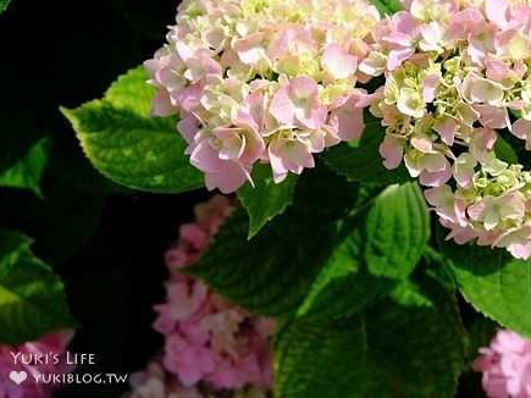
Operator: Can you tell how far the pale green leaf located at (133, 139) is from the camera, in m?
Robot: 0.677m
